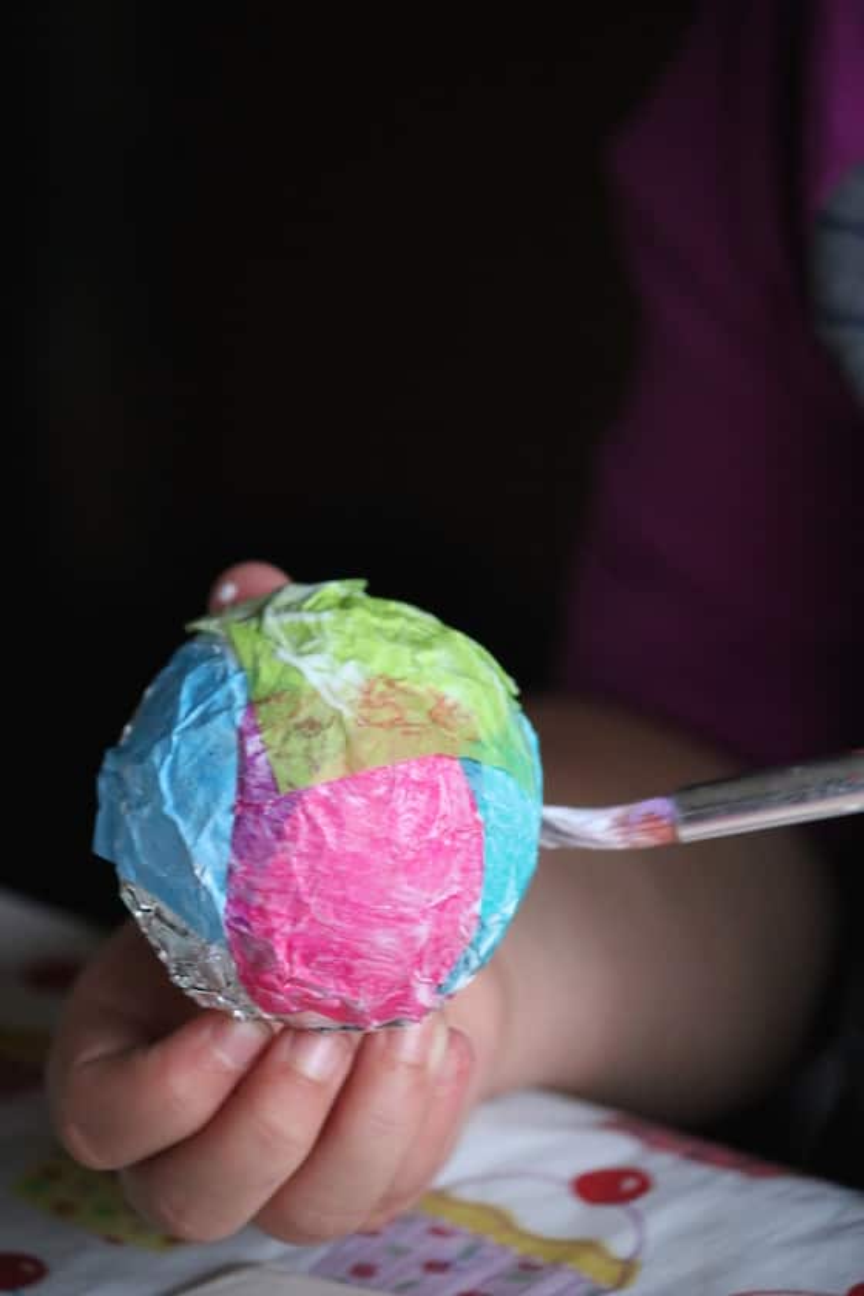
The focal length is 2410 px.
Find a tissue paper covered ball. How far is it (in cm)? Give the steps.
Location: (323, 809)
Edge pixels: (233, 1012), (415, 608)
Span in pixels = √((415 - 233)² + (1012 - 608)²) = 443 px
True span ≈ 6.5 cm
Depth = focal length × true span / span in pixels = 2410 × 6.5 / 443 = 35.4 cm
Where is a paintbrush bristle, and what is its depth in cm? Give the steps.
Location: (610, 826)
Edge pixels: (540, 829), (675, 823)
Span in pixels = √((675 - 540)² + (829 - 823)²) = 135 px
True span ≈ 2.1 cm
Depth = focal length × true span / span in pixels = 2410 × 2.1 / 135 = 37.5 cm
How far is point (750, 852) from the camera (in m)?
0.515
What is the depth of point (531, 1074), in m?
0.464
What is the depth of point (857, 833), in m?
0.542
